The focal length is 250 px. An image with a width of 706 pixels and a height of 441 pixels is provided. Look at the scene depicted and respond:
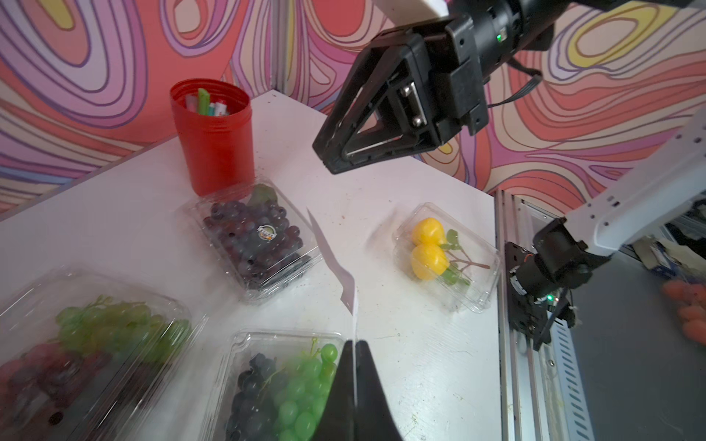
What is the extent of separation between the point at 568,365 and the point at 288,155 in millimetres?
640

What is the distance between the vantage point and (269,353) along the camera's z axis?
287 millimetres

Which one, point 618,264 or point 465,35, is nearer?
point 465,35

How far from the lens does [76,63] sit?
363mm

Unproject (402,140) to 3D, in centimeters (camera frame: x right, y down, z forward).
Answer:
(3.5, -5.2, 18.1)

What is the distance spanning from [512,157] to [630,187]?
356 mm

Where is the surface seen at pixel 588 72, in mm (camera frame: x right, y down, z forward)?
(486, -280, 512)

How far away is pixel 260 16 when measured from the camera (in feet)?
2.043

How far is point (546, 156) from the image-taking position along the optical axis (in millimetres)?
629

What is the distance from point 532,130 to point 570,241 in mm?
333

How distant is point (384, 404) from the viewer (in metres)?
0.065

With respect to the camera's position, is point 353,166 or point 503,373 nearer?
point 353,166

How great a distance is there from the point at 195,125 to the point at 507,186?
29.88 inches

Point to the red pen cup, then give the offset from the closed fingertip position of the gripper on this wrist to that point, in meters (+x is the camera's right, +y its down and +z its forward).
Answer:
[214,142], offset (-0.204, -0.151, 0.265)

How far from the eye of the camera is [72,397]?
0.204 metres

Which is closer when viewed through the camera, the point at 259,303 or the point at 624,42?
the point at 259,303

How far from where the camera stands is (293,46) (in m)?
0.717

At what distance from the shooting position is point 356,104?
0.542ft
